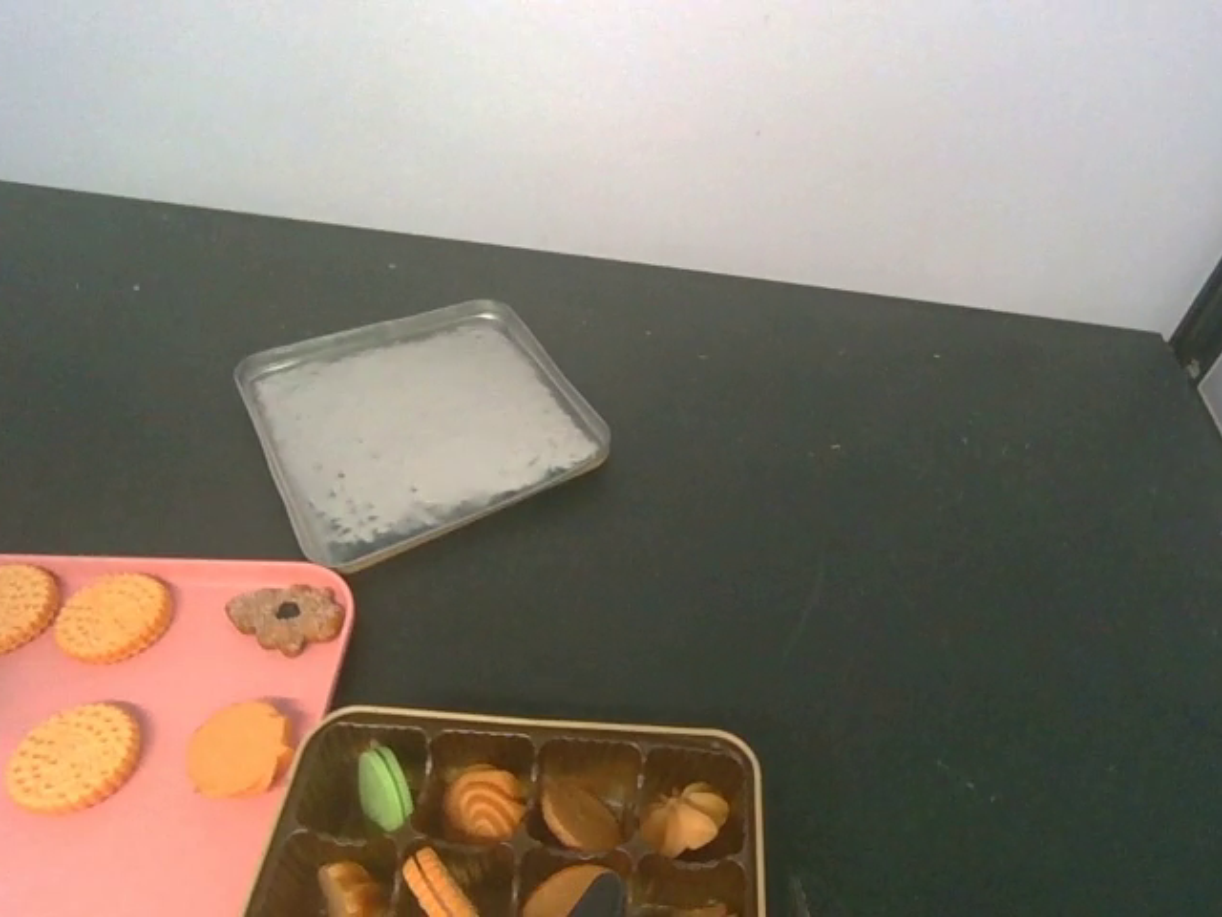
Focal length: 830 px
In reality, the orange cookie at [111, 625] is 50 millimetres wide.
For the dark brown cookie at [291, 616], the width is 49 millimetres.
